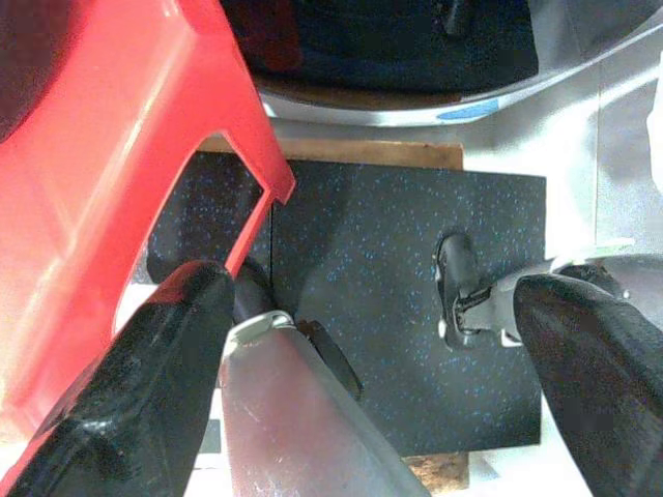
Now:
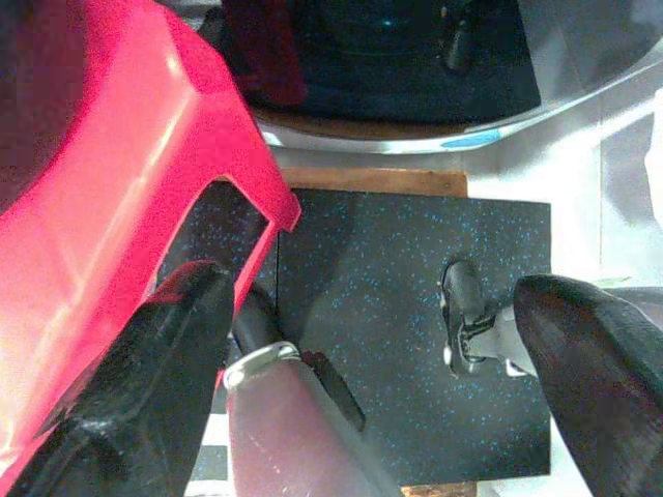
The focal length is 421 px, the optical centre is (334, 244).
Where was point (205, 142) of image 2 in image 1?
[202, 90]
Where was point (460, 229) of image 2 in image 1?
[455, 202]
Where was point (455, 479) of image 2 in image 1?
[448, 450]
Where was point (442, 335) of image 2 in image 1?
[437, 309]
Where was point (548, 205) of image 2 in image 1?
[544, 179]
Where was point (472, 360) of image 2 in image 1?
[467, 333]
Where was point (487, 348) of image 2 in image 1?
[482, 320]
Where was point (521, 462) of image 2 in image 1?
[512, 432]
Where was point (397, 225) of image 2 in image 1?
[392, 197]
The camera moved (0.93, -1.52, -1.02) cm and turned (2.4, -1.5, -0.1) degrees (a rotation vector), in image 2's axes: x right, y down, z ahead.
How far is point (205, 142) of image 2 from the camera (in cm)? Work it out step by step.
Same point in image 1: (202, 90)
Lens distortion: small
Without the rotation = (202, 90) rotated by (-2.4, 1.5, 0.1) degrees = (216, 111)
Disparity in y = 111 - 142 = -31 px
Pixels from centre = 111 - 244 = -133 px
Depth = (focal length · move down - pixels from centre · move ahead) / disparity = (421 · (-1.52) - (-133) · (-1.02)) / (-31) = (-639.92 - 135.66) / (-31) = -775.58 / (-31) = 25.0 cm
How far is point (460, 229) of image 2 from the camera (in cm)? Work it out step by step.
Same point in image 1: (455, 202)
Lens distortion: small
Without the rotation = (455, 202) rotated by (-2.4, 1.5, 0.1) degrees = (467, 220)
Disparity in y = 220 - 229 = -9 px, too small to triangulate
Depth by eye ≈ 71.0 cm
